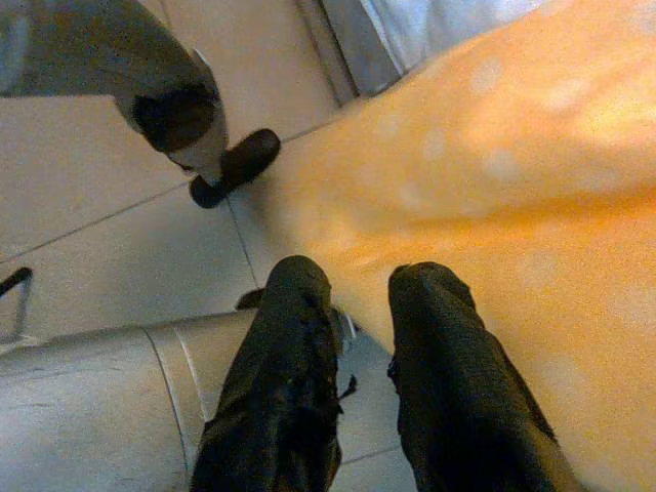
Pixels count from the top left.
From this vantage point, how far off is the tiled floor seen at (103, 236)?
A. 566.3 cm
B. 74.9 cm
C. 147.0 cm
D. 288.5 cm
B.

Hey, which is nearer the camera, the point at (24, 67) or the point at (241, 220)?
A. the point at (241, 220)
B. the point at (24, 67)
B.

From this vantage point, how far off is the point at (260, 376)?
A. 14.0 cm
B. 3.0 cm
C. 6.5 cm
C.

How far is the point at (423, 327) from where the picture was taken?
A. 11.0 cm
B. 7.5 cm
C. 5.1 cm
B.

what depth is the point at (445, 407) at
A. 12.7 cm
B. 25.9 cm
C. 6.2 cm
C.

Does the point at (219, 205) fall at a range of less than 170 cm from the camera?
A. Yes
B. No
A.

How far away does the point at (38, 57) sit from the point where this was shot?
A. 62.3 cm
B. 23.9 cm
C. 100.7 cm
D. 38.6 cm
B.

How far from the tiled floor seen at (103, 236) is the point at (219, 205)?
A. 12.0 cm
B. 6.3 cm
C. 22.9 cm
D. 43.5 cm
C.

